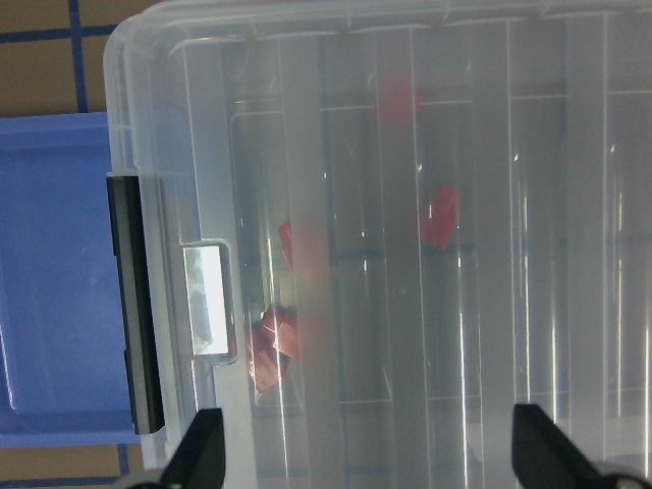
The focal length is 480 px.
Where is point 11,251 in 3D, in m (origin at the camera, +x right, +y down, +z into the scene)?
(-0.342, 0.007, 0.503)

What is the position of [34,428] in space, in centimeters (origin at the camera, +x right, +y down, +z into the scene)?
(-32.9, 20.1, 51.8)

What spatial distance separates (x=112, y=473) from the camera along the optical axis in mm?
538

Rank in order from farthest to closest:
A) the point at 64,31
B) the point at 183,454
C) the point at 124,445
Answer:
the point at 124,445
the point at 64,31
the point at 183,454

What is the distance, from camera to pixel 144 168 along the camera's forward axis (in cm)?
31.6

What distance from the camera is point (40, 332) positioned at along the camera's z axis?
1.690ft

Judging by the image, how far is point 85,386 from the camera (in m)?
0.523

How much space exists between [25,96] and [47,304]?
21.7 cm

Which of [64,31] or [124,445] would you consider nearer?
[64,31]

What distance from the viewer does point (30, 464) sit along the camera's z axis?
53.8 centimetres

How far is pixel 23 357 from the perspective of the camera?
52.0cm

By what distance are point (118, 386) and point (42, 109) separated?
0.303m

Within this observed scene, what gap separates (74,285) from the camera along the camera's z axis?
508 millimetres

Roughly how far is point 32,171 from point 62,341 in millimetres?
184

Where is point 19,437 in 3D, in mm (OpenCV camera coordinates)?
(-341, 210, 513)

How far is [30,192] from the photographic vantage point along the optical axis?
495mm

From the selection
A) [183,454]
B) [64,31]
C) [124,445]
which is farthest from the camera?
[124,445]

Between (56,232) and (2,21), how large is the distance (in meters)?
0.216

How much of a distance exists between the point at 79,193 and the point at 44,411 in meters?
0.249

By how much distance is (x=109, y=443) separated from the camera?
513mm

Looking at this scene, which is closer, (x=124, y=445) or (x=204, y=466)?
(x=204, y=466)

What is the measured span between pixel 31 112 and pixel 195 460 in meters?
0.498

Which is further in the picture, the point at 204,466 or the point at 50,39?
the point at 50,39
